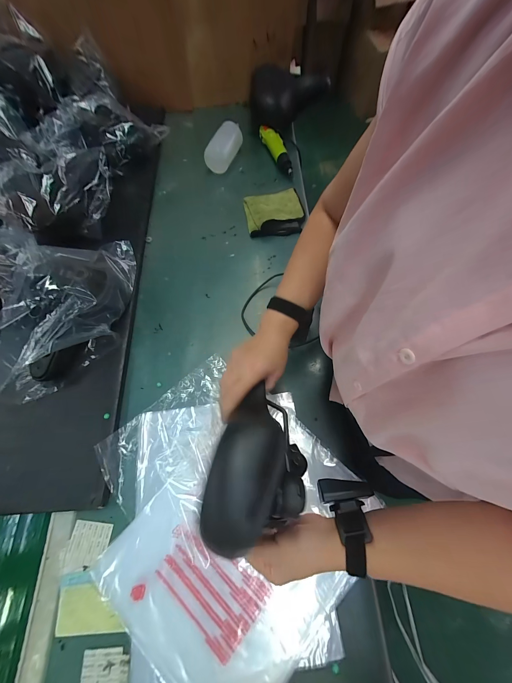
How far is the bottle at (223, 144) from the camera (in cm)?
80.9
